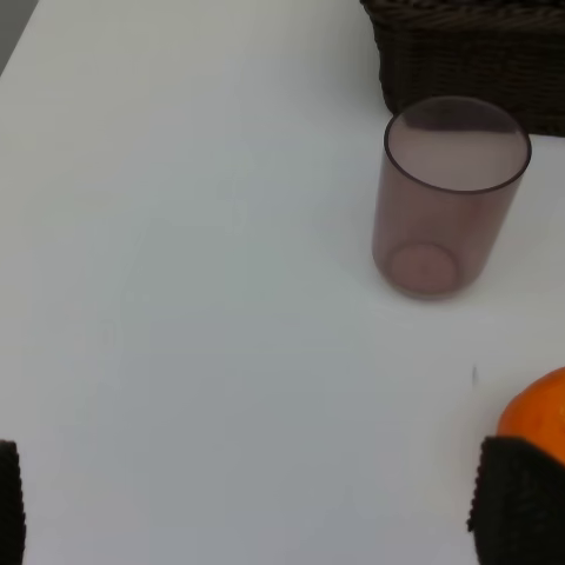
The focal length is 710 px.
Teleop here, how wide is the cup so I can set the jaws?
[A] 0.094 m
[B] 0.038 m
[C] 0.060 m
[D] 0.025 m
C
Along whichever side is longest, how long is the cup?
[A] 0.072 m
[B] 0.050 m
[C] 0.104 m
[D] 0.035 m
C
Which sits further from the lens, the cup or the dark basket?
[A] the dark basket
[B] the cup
A
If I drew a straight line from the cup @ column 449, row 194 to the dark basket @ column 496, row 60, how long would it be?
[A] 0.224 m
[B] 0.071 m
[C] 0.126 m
C
